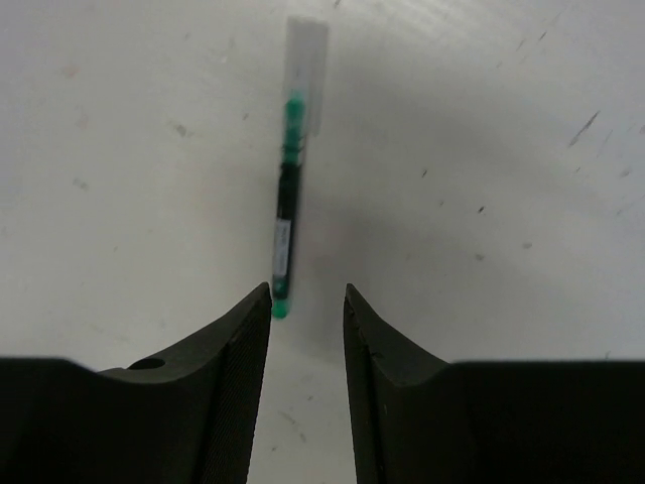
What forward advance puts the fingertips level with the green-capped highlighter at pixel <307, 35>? approximately 79 mm
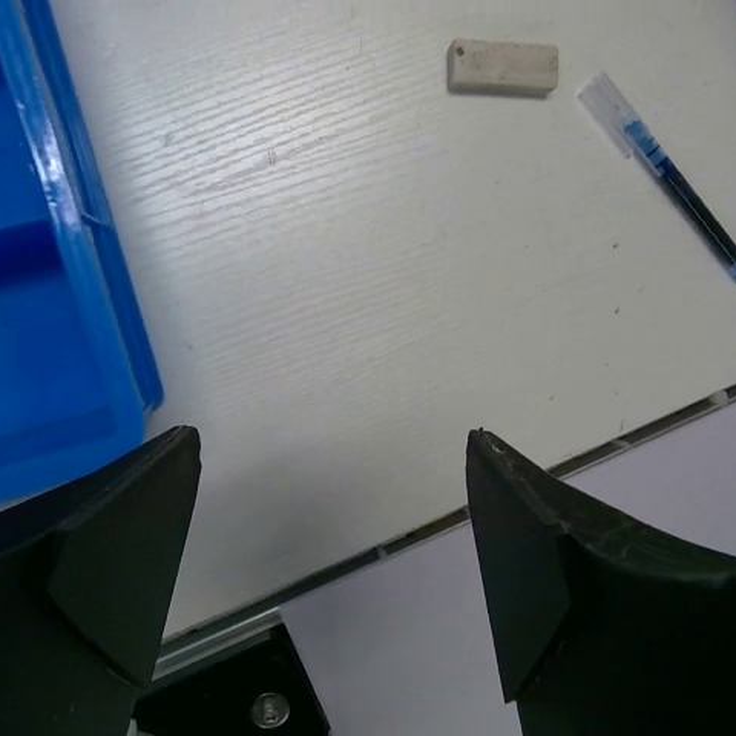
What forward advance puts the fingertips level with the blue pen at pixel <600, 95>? approximately 230 mm
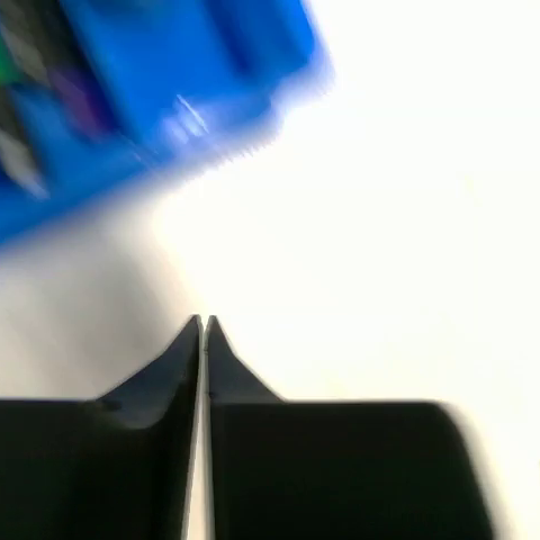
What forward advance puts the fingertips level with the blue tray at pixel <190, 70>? approximately 176 mm
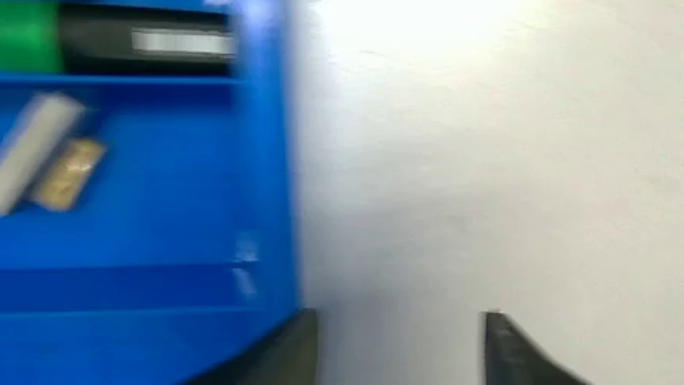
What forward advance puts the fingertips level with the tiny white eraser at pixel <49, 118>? approximately 97 mm
